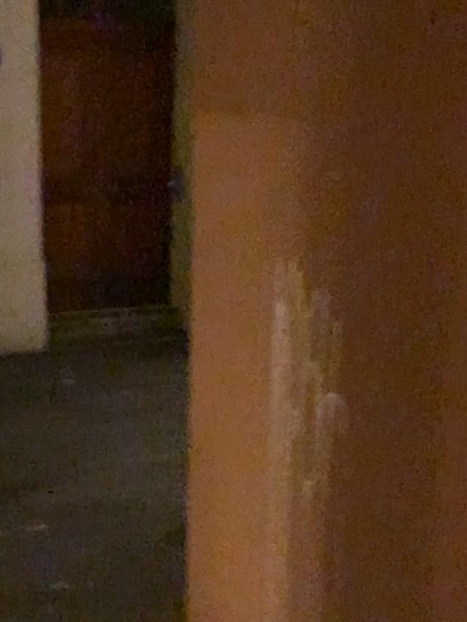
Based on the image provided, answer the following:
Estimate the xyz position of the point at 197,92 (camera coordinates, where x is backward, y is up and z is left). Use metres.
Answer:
(-3.77, 0.67, 0.11)

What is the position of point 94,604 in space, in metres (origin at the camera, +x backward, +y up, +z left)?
(-4.97, -1.19, 0.56)

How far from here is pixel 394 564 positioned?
2565mm

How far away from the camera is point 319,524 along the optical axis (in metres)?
2.94

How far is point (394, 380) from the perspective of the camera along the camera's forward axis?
2544 millimetres

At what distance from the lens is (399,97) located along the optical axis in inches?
97.0

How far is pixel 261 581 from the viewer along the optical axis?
340 cm

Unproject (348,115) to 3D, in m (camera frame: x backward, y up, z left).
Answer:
(-2.71, 0.43, -0.25)

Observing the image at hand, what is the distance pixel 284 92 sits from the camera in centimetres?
310

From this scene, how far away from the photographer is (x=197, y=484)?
12.7ft

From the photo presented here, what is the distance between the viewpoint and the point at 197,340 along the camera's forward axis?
376cm

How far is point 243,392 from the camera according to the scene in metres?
3.53
